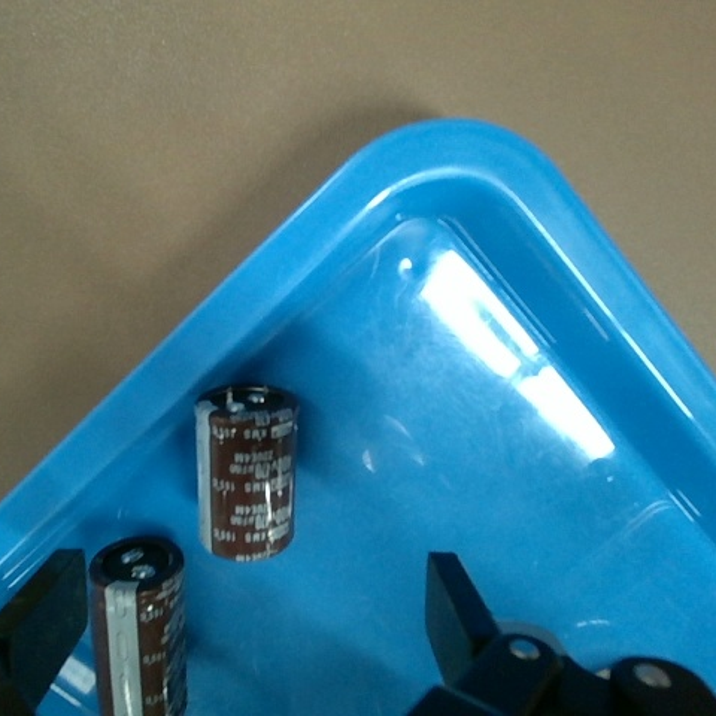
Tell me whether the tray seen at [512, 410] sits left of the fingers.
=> No
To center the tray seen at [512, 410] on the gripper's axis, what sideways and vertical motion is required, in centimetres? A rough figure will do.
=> Right by 8 centimetres and up by 5 centimetres
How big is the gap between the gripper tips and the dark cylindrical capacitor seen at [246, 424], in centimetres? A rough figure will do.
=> Around 5 centimetres
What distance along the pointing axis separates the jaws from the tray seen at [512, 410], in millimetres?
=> Around 25 millimetres
